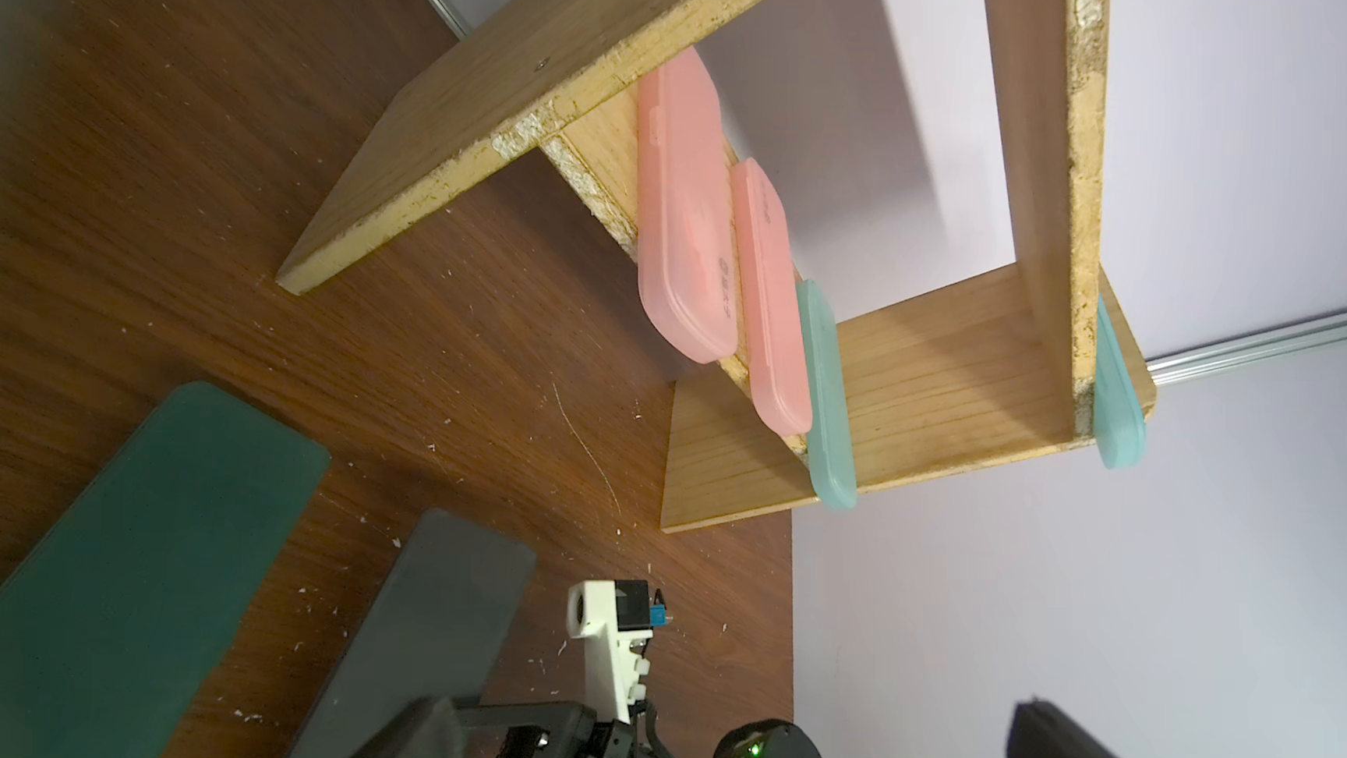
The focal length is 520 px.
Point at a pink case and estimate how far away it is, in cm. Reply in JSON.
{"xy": [772, 306], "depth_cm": 39.1}
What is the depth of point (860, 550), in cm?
90.6
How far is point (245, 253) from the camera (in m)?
0.304
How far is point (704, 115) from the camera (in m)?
0.348
